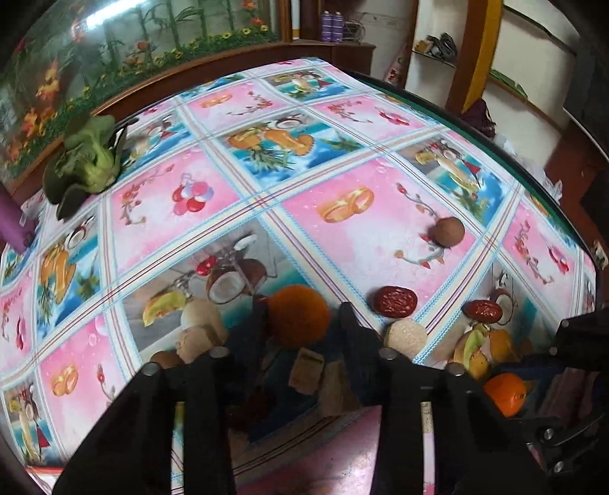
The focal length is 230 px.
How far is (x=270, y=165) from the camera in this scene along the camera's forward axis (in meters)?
0.21

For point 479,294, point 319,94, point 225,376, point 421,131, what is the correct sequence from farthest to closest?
point 319,94, point 421,131, point 479,294, point 225,376

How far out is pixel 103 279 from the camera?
143mm

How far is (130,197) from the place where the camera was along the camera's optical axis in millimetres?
195

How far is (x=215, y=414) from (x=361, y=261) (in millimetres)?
128

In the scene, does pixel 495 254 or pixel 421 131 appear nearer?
pixel 495 254

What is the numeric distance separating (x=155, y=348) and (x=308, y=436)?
0.11 meters

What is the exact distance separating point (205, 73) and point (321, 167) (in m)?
1.06

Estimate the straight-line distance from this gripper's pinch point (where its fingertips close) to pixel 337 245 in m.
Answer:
0.06

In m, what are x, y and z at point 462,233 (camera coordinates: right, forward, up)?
(0.122, 0.148, 0.013)

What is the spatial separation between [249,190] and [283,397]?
15.8 centimetres

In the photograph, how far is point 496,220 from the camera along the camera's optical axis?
0.584ft

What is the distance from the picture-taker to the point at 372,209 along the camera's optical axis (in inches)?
7.08

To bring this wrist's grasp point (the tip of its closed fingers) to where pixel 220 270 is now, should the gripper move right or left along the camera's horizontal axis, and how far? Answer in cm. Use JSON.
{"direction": "left", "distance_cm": 5.4}

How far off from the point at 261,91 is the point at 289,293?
0.36m

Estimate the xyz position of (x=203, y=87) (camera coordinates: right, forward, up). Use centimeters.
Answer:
(-18.1, 32.7, 30.1)

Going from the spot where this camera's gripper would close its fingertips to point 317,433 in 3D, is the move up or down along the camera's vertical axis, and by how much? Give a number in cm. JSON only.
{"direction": "down", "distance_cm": 6.2}

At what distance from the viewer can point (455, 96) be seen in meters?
0.80

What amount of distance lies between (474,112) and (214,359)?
1312 mm

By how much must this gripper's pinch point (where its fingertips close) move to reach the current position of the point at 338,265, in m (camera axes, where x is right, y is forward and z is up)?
(0.024, 0.022, 0.025)

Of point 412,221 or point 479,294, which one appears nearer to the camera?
point 479,294

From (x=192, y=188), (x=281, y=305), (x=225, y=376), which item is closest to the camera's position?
(x=225, y=376)

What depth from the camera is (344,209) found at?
0.586 ft

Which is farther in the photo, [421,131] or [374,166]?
[421,131]

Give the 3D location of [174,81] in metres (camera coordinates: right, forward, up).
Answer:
(-0.571, 0.726, 0.759)

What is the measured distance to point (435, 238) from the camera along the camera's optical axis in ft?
0.54

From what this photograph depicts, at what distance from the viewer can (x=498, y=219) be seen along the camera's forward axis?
0.586 feet
